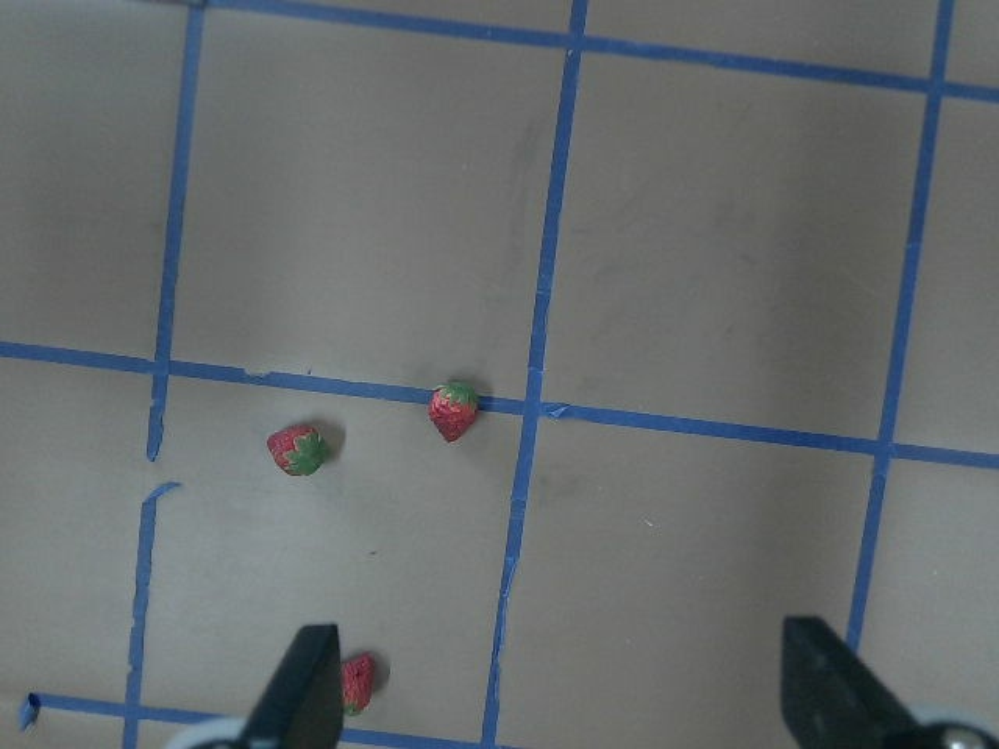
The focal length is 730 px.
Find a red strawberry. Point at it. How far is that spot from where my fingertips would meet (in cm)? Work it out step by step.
Where the fingertips would meet: pixel (556, 637), depth ~ 16.0 cm
Red strawberry: pixel (453, 409), depth ~ 44.8 cm
Ahead = object depth - fingertip depth = 44.8 - 16.0 = 28.8 cm
Right of the fingertips ~ -4.2 cm
Down from the fingertips ~ -3.7 cm
Straight-line distance = sqrt(ahead**2 + right**2 + down**2) = sqrt(28.8**2 + (-4.2)**2 + (-3.7)**2) = 29.3 cm
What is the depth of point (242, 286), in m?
0.469
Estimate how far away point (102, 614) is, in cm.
48.9
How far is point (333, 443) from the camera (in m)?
0.480
